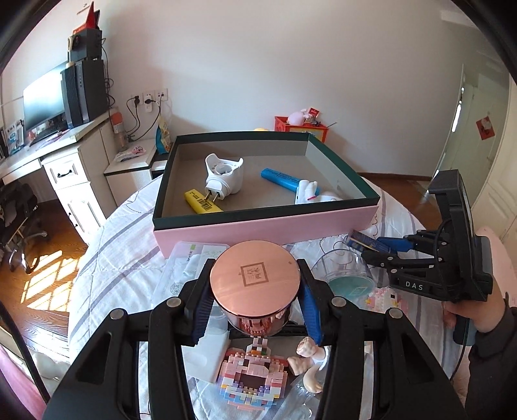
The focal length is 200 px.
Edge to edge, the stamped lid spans 2 inches.
